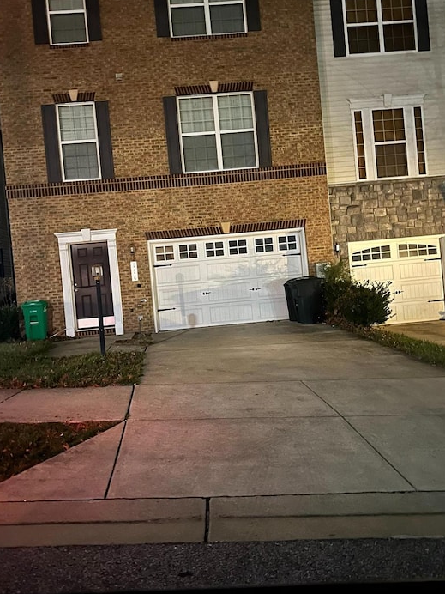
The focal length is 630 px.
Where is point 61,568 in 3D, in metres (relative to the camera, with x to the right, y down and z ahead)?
(-1.04, 1.75, 4.11)

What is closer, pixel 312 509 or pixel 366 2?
pixel 312 509

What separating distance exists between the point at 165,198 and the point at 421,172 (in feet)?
22.4

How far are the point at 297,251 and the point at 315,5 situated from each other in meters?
6.46

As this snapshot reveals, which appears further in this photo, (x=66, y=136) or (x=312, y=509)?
(x=66, y=136)

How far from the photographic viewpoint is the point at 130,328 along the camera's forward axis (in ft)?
51.4

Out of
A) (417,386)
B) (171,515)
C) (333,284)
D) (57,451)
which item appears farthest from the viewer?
(333,284)

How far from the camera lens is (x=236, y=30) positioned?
51.3 ft

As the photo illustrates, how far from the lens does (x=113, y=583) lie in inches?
155

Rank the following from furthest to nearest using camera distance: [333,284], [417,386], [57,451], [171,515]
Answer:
1. [333,284]
2. [417,386]
3. [57,451]
4. [171,515]

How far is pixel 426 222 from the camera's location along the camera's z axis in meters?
16.7

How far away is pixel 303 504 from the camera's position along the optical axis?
511 centimetres

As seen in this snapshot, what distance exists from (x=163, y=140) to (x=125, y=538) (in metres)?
12.3

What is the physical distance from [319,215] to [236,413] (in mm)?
9441

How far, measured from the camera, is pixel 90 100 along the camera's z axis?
15319mm

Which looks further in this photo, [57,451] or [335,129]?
[335,129]

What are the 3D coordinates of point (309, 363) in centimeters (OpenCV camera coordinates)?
(140, 107, 1027)

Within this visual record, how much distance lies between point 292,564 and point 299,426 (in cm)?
289

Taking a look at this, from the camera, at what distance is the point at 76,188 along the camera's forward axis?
15304 millimetres

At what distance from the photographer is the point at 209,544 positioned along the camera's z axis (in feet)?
14.5

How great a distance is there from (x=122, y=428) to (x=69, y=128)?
10.5 m

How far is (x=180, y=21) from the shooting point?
15.5 m

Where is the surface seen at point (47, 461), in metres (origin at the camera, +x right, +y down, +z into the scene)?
(-1.66, 1.56, 6.01)
